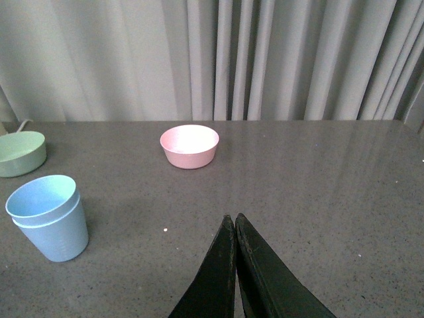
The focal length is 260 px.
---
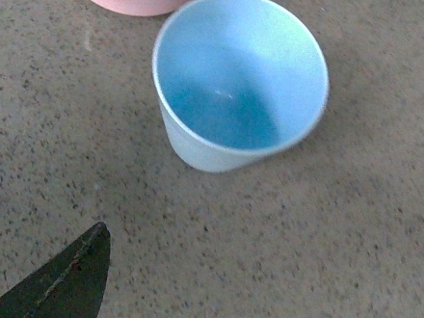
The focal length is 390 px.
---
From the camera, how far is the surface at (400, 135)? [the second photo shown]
263 millimetres
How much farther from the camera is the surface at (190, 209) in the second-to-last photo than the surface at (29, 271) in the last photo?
231 millimetres
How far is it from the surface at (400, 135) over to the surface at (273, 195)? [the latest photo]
108 millimetres
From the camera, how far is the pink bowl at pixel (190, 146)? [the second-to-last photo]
598 millimetres
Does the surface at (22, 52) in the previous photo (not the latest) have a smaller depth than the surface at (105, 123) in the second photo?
no
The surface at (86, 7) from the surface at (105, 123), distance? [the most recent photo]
80 millimetres
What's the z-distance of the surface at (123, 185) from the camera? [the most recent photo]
221 millimetres
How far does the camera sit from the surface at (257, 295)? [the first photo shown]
69 millimetres
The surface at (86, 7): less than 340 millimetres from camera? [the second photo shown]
yes
